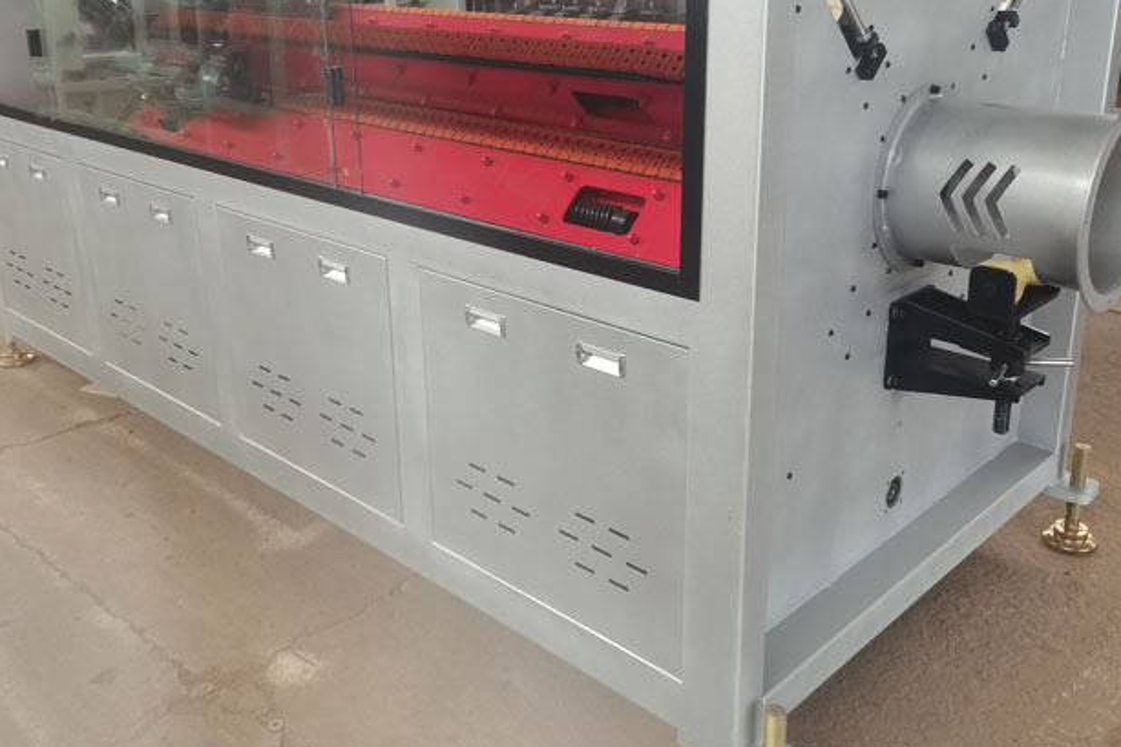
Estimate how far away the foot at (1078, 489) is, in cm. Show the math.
Endpoints: (1075, 442), (1073, 556)
True span ≈ 29.6 cm
Span in pixels = sqrt((1075 - 1073)^2 + (556 - 442)^2) = 114 px
Focal length ≈ 1100 px
Depth = focal length * true span / span in pixels = 1100 * 29.6 / 114 = 285.6 cm
